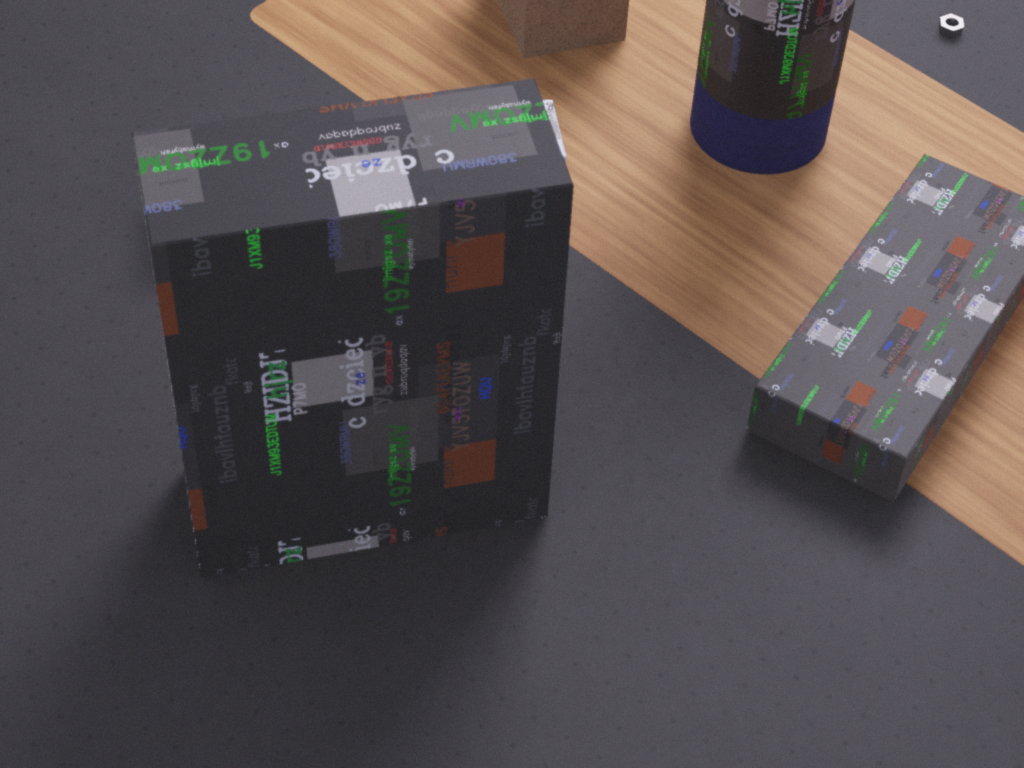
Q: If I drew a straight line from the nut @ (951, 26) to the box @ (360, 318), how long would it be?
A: 52.2 centimeters.
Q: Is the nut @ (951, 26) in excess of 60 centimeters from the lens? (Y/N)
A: Y.
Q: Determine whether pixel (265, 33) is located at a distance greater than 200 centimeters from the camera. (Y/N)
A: N.
